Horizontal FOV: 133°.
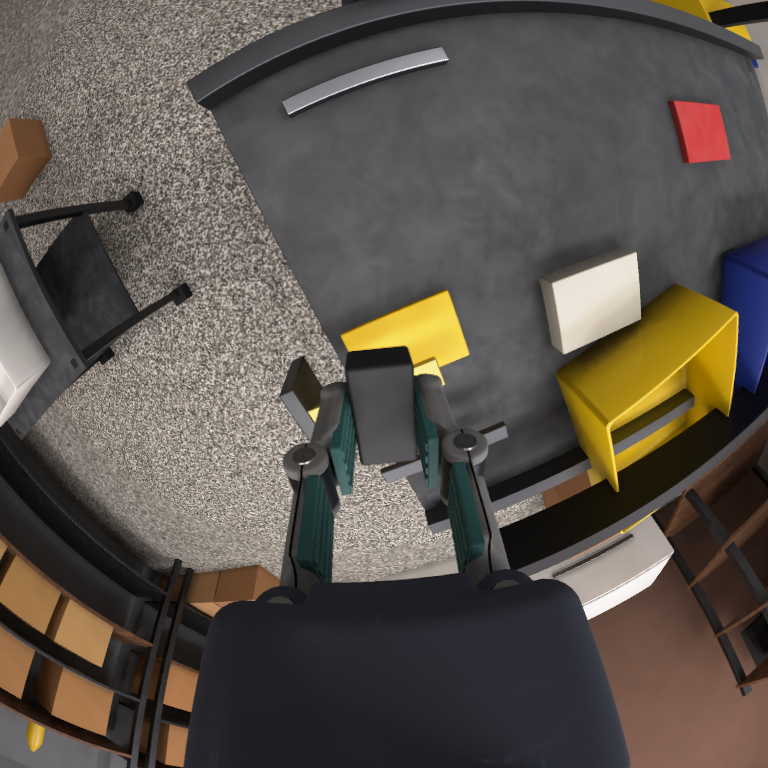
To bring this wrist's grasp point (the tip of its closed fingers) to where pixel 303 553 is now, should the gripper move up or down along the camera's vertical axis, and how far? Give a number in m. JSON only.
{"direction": "down", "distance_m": 0.026}

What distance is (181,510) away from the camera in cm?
172.2

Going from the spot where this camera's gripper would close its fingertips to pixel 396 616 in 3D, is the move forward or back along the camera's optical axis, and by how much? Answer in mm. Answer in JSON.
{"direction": "back", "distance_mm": 90}

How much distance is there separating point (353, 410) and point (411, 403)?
0.023 meters

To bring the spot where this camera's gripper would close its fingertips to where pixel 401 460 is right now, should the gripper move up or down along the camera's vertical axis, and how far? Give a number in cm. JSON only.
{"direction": "down", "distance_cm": 1.9}

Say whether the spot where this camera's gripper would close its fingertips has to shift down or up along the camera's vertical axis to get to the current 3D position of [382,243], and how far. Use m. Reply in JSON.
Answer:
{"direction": "up", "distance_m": 0.151}

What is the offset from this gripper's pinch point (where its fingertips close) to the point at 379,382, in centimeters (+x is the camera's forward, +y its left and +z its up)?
(-1.2, 0.2, 1.6)

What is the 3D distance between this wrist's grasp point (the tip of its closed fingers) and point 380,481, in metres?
1.604

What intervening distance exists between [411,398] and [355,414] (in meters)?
0.023

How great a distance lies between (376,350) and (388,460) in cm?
4.9

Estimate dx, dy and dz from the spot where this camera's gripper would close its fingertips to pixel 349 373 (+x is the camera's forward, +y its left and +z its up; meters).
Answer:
(-0.014, 0.013, 0.019)

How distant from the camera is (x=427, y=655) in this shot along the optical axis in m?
0.038

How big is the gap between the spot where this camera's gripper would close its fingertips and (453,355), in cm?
23.9

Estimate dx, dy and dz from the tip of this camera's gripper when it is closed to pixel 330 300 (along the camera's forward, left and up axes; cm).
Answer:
(18.9, 5.4, 10.0)

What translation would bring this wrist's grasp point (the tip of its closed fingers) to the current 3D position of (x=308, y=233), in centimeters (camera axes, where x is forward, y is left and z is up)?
(15.3, 7.2, 15.9)

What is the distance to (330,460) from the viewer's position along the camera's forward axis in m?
0.114

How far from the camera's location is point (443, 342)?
0.348m

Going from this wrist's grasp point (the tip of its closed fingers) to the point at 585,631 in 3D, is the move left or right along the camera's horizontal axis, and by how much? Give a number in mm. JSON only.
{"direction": "right", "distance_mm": 34}

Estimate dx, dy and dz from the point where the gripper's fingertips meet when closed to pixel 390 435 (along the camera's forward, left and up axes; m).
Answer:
(0.001, -0.003, -0.006)

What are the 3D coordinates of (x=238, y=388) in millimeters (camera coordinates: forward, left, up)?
(1329, 626, -19)
